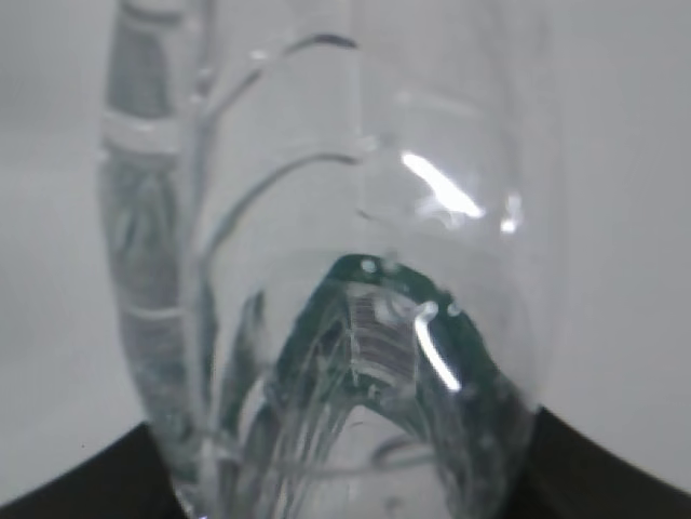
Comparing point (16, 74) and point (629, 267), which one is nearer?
point (16, 74)

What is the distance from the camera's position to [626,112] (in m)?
0.373

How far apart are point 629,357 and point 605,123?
163 mm

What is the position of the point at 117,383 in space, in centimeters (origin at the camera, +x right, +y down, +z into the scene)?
(-10.3, 6.4, 23.9)

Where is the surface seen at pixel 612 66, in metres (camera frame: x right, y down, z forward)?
(0.185, -0.122, 0.374)

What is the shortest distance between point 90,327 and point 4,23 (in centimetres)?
11.5

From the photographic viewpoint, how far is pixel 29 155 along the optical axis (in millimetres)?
179

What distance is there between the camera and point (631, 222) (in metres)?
0.371

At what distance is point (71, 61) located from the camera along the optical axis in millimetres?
190

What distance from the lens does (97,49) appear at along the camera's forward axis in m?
0.201

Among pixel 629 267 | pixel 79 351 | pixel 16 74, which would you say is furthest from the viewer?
pixel 629 267

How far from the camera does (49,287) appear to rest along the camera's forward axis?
0.195 m

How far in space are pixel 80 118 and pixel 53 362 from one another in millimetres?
92

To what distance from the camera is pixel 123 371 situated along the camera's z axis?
0.793ft

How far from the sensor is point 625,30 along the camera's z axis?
14.82 inches

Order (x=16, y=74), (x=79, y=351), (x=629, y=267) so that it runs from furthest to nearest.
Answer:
(x=629, y=267), (x=79, y=351), (x=16, y=74)

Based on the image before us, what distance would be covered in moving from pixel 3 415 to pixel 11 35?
0.414ft

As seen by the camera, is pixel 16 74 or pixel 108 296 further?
pixel 108 296

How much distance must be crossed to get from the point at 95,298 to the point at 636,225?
0.342 m

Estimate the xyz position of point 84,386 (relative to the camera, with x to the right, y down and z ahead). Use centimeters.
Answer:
(-10.8, 6.0, 22.0)

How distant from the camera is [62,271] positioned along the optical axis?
0.654ft

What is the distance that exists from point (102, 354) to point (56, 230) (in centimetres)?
6.1
